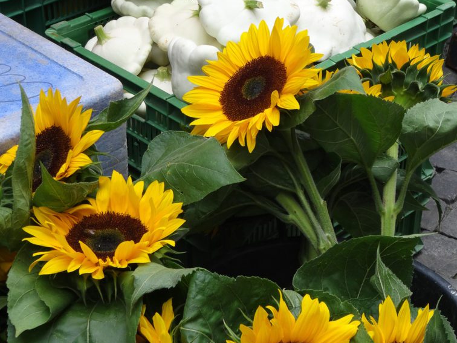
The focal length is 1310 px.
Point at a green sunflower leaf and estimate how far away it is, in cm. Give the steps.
Location: (22, 176)
Endpoints: (15, 248), (22, 86)
Size in the image = √((22 − 15)² + (248 − 86)²) = 162 px
Real size ≈ 18.0 cm
Distance from the camera = focal length × real size / size in the image = 1310 × 18.0 / 162 = 145.6 cm
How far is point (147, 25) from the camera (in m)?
2.09
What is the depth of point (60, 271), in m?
1.45
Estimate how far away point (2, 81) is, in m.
1.79
